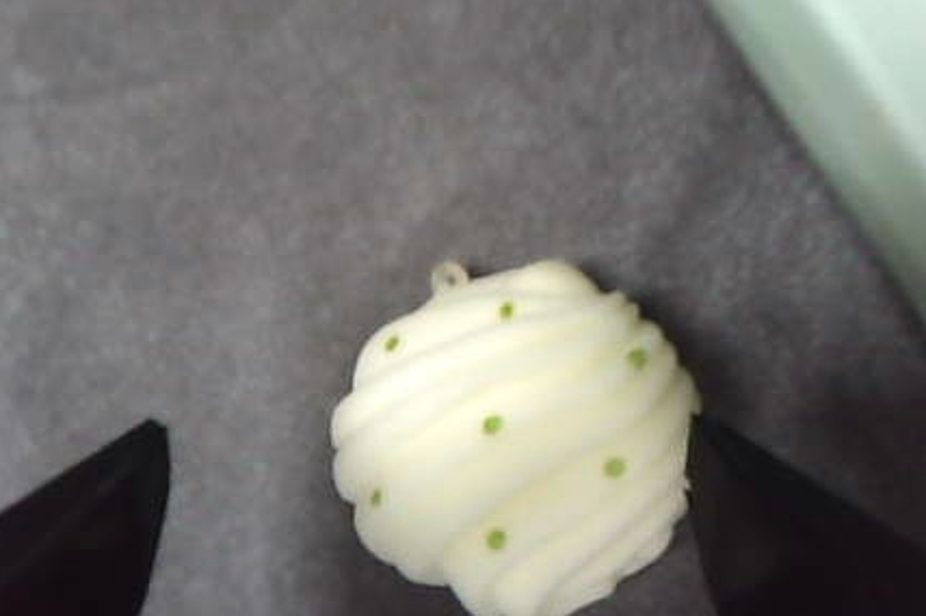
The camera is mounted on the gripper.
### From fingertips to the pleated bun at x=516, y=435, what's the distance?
20 mm

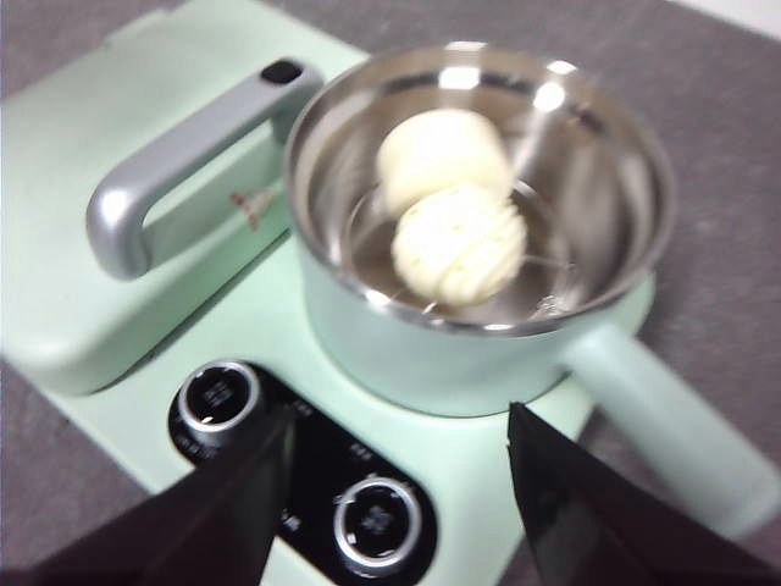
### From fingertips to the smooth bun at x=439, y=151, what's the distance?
156 mm

